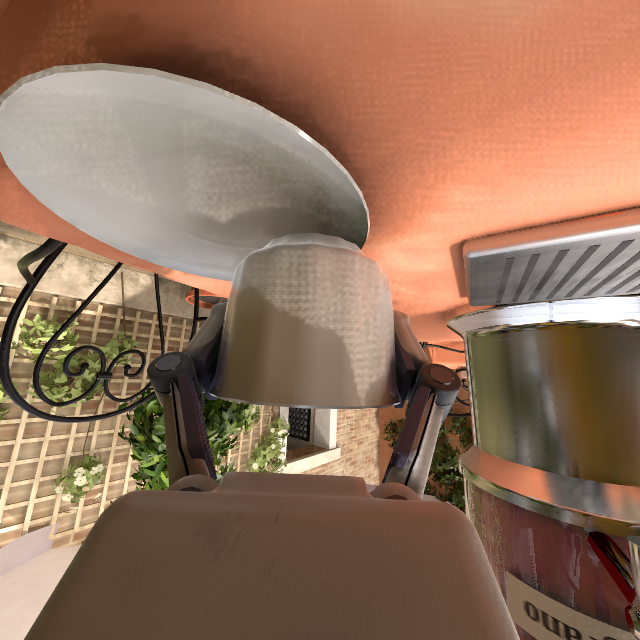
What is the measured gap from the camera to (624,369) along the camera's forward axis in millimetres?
218

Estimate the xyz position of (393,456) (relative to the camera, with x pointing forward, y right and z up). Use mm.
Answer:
(75, 21, -39)

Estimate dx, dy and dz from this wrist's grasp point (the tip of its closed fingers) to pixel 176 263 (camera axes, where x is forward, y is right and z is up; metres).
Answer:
(0.042, -0.093, 0.046)

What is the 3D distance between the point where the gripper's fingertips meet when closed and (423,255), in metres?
0.10

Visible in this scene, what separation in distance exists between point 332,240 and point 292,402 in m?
0.07

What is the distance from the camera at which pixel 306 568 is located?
0.135ft

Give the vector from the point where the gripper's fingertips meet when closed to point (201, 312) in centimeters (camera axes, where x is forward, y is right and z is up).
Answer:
(263.4, -126.0, 8.7)

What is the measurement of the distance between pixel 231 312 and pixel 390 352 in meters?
0.07

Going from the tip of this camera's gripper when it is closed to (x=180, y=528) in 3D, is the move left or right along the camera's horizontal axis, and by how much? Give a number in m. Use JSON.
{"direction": "left", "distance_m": 0.019}

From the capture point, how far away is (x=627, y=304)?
0.21 m

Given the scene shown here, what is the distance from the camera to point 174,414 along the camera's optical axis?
0.259ft

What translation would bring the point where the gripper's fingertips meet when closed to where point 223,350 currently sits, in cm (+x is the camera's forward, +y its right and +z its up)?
(-3.2, -3.3, -0.5)

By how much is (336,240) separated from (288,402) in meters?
0.07

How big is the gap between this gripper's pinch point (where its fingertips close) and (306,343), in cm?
5.1

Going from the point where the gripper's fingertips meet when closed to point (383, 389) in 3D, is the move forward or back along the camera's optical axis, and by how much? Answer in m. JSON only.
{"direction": "back", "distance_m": 0.043}

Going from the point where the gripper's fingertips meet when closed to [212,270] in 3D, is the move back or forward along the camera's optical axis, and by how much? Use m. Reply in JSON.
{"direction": "forward", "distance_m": 0.054}

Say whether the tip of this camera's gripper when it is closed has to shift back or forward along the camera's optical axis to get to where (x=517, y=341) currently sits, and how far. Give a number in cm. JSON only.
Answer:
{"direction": "forward", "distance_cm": 12.2}

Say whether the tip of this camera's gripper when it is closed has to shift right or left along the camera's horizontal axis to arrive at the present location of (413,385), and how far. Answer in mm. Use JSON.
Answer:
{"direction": "right", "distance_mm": 45}

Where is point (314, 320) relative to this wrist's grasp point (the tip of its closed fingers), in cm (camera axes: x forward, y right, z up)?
(-4.8, 0.3, 0.7)

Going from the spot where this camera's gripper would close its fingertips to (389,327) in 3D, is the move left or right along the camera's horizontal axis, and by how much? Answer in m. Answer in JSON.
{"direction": "right", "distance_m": 0.034}
